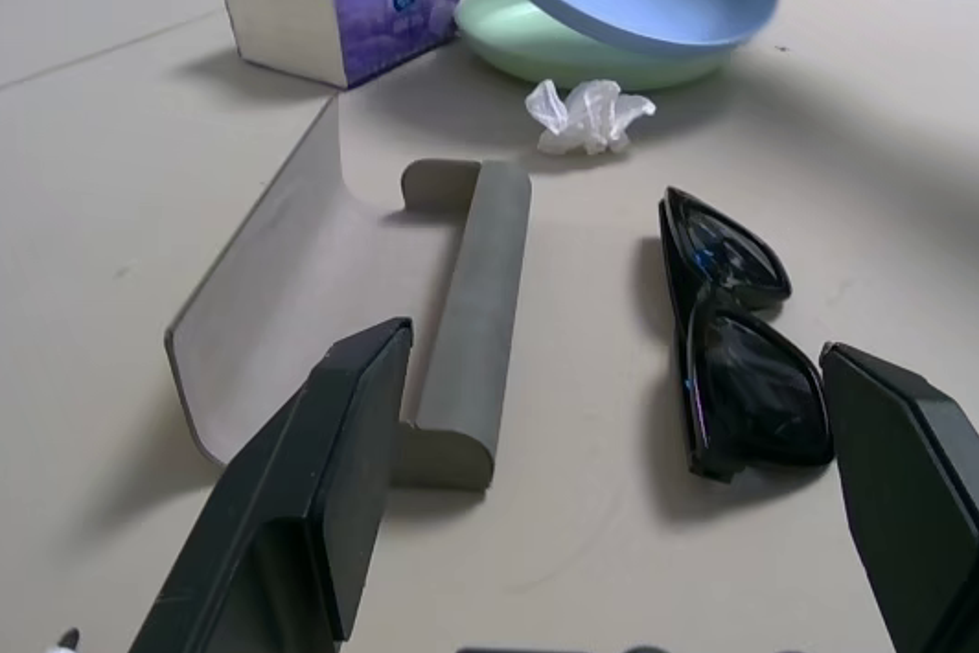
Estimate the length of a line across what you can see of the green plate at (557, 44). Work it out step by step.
Physical span ≈ 14.9 cm
Edges: (455, 12), (680, 82)
Span in pixels = √((680 - 455)² + (82 - 12)²) = 236 px
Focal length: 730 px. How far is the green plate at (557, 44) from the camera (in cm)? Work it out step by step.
Distance = focal length × physical span / span in pixels = 730 × 14.9 / 236 = 46.1 cm
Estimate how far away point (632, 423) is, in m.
0.240
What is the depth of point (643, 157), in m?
0.378
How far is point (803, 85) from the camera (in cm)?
45.3
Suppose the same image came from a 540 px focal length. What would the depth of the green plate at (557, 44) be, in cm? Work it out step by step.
Distance = focal length × physical span / span in pixels = 540 × 14.9 / 236 = 34.1 cm
